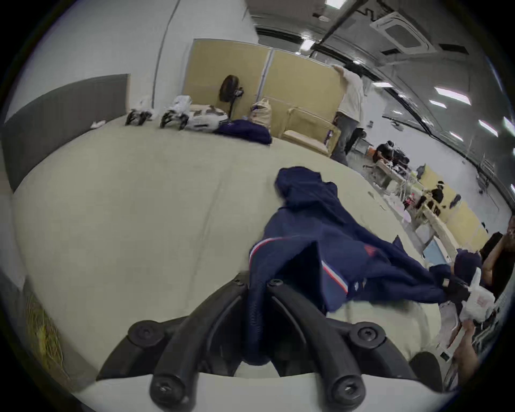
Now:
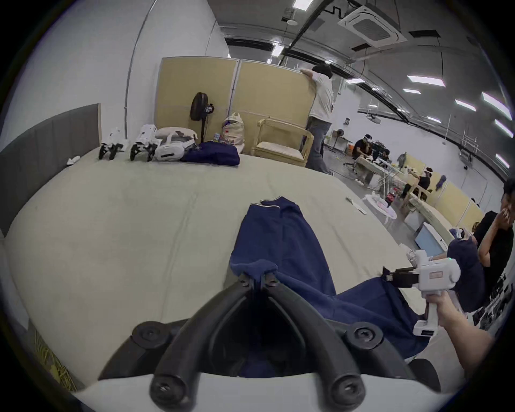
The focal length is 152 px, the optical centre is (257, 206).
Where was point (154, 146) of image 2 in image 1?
[187, 116]
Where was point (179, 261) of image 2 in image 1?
[218, 215]
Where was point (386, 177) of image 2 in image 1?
[403, 185]
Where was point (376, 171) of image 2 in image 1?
[394, 178]
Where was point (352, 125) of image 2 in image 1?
[376, 128]
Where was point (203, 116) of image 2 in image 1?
[231, 99]
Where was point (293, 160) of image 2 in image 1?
[319, 151]
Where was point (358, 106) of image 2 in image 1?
[383, 111]
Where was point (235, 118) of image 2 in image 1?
[263, 104]
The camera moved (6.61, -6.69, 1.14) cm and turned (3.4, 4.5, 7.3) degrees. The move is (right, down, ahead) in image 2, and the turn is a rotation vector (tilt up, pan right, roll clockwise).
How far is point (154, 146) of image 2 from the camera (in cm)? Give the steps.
Match in image 1: (187, 116)
Lens distortion: too large to triangulate
Estimated depth ~ 65.5 cm
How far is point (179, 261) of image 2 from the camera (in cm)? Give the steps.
Match in image 1: (218, 215)
Lens distortion: too large to triangulate
Estimated depth ~ 27.8 cm
